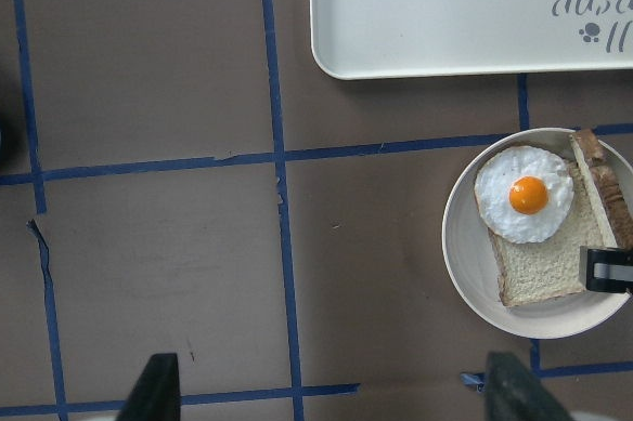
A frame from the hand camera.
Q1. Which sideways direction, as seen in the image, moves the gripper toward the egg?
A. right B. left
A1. A

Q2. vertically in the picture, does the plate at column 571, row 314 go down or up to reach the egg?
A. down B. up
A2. B

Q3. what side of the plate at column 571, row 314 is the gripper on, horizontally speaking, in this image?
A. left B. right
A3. A

